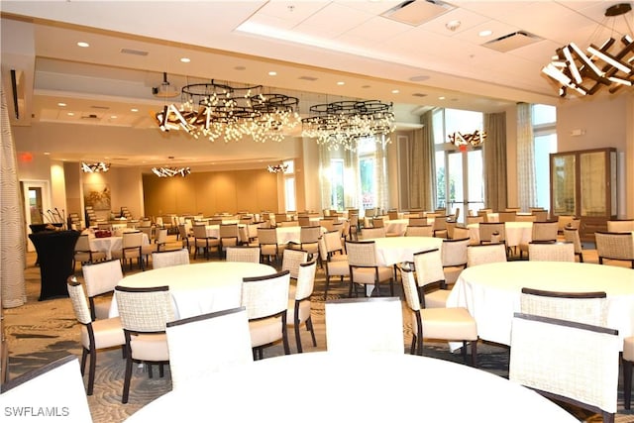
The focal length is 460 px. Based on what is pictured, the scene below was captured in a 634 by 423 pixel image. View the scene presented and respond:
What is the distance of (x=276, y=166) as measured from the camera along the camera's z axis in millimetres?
21797

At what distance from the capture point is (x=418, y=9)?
5.69 m

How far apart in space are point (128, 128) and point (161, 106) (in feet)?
18.2

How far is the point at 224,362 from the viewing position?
2.47 meters

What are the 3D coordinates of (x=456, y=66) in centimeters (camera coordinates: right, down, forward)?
(254, -264, 845)

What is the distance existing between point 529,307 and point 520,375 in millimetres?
872

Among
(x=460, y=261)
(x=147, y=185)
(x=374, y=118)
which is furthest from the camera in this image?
(x=147, y=185)

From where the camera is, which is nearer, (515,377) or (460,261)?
(515,377)

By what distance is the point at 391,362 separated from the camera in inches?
86.4

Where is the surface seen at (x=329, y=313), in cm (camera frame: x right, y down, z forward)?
(7, 58, 263)

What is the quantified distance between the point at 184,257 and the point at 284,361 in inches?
150

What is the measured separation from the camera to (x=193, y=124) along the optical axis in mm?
8453

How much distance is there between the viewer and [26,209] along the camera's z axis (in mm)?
14656

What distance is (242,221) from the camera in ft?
48.2

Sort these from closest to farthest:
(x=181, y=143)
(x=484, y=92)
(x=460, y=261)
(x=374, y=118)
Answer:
1. (x=460, y=261)
2. (x=484, y=92)
3. (x=374, y=118)
4. (x=181, y=143)

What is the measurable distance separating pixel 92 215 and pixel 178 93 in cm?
1502

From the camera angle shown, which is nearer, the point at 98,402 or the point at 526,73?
the point at 98,402

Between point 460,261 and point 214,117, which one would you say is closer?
point 460,261

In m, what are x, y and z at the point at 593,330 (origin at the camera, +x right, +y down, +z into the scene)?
(1.26, 0.54, 2.11)

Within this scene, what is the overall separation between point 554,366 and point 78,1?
520 cm

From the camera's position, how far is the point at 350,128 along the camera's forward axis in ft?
40.7

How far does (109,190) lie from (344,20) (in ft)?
73.7

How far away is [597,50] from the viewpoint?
15.1ft
